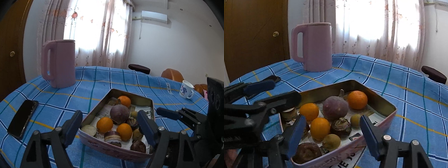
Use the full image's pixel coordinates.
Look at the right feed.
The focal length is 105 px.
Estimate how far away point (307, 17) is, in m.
0.775
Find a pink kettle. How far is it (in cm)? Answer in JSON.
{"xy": [312, 46], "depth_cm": 40.0}
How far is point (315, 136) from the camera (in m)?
0.159
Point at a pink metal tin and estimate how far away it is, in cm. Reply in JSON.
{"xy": [392, 108], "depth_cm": 18.0}
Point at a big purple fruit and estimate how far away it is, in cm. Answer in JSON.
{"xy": [335, 108], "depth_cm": 18.5}
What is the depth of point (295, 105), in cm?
11.2
